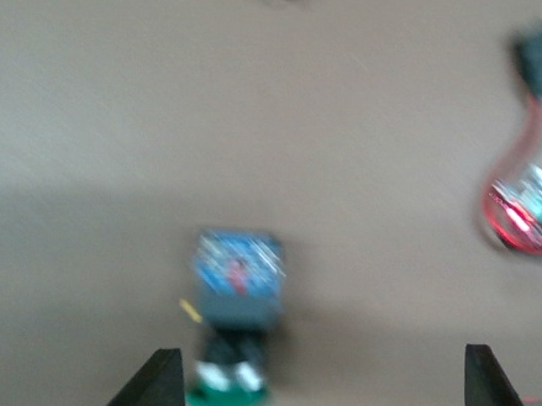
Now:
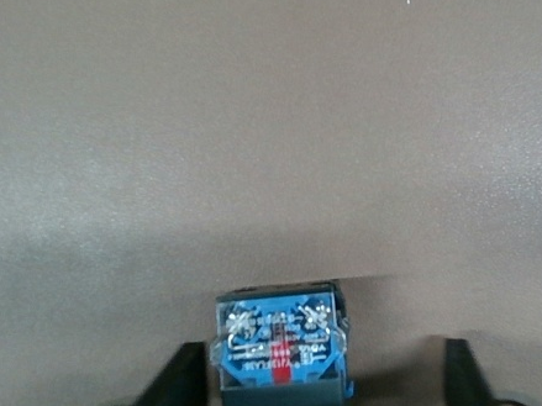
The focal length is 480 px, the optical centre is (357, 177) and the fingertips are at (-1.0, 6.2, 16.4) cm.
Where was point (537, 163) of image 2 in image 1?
[419, 183]
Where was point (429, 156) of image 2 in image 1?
[352, 165]
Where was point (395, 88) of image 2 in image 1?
[338, 116]
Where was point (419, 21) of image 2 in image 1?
[362, 75]
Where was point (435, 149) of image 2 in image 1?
[356, 162]
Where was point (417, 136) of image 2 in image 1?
[347, 150]
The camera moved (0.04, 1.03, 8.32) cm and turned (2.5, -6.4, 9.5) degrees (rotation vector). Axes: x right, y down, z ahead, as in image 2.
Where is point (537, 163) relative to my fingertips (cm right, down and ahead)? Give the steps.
Same point in image 1: (419, 183)
Lens distortion: small
Without the rotation = (419, 183) rotated by (-2.5, 6.4, -9.5) degrees = (476, 189)
Shift in x = 476 - 537 = -61 px
Pixels from centre = 476 - 357 = 119 px
Depth = (focal length * move right - pixels from centre * move ahead) / shift = (480 * 0.04 - 119 * 8.32) / (-61) = (19.2 - 990.08) / (-61) = -970.88 / (-61) = 15.9 cm
Right of the camera = (x - centre x) * depth / focal length = (537 - 357) * 15.9 / 480 = 6.0 cm
Down from the camera = (y - centre y) * depth / focal length = (163 - 177) * 15.9 / 480 = -0.5 cm
From the fingertips = (right, down, depth) - fingertips = (6.0, -0.5, 15.9) - (-1.0, 6.2, 16.4) = (7.0, -6.7, -0.5) cm
Would the fingertips close on that exact spot? no
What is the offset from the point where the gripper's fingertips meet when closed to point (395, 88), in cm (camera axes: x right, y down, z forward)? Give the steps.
Same point in image 1: (338, 116)
Lens distortion: small
Without the rotation = (338, 116) rotated by (-2.5, 6.4, -9.5) degrees = (383, 137)
Shift in y = 137 - 88 = 49 px
Pixels from centre = 137 - 177 = -40 px
Depth = (focal length * move down - pixels from centre * move ahead) / shift = (480 * 1.03 - (-40) * 8.32) / 49 = (494.4 - (-332.8)) / 49 = 827.2 / 49 = 16.9 cm
Right of the camera = (x - centre x) * depth / focal length = (395 - 357) * 16.9 / 480 = 1.3 cm
Down from the camera = (y - centre y) * depth / focal length = (88 - 177) * 16.9 / 480 = -3.1 cm
From the fingertips = (right, down, depth) - fingertips = (1.3, -3.1, 16.9) - (-1.0, 6.2, 16.4) = (2.3, -9.3, 0.5) cm
Would the fingertips close on that exact spot? no
